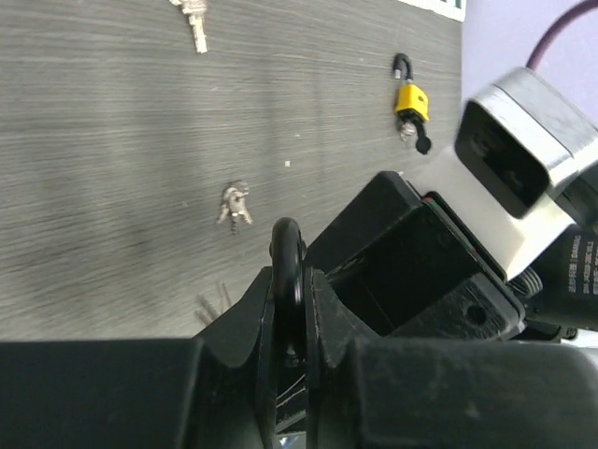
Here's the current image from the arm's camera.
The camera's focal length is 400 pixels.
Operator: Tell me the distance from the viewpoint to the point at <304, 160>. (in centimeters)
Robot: It's roughly 37.8 centimeters from the lens.
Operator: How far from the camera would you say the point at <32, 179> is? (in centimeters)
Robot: The point at <32, 179> sits about 20.0 centimeters away.
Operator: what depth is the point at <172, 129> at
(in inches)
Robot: 10.4 inches from the camera.
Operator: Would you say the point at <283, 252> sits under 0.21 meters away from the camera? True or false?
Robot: True
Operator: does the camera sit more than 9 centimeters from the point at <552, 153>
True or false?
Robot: True
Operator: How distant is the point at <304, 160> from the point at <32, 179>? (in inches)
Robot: My estimate is 9.0 inches.
